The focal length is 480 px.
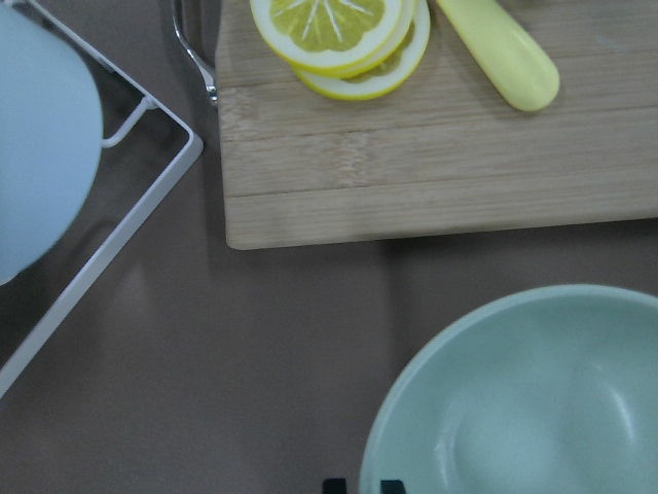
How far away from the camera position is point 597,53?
18.9 centimetres

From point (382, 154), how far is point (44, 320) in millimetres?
153

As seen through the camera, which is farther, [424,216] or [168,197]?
[168,197]

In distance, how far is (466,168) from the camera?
188 mm

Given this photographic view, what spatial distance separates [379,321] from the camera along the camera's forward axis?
0.20 meters

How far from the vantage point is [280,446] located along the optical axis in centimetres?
19.8

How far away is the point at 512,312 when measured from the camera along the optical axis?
0.17m

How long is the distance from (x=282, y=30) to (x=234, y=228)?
77mm

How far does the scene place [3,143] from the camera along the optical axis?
104mm

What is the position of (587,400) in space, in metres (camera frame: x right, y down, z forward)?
(0.102, 0.060, 0.189)

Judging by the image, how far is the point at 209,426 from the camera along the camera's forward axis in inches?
7.86

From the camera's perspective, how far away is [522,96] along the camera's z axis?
7.14 inches

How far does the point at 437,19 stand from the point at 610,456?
187 millimetres

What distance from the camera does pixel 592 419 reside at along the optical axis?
18.9cm

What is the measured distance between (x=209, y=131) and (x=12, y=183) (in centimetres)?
10.9

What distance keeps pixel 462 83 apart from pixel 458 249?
0.07 m

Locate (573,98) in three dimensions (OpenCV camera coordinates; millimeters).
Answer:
(96, -60, 188)

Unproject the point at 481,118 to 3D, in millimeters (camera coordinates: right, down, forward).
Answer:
(60, -52, 188)

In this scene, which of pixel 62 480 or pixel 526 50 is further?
pixel 62 480
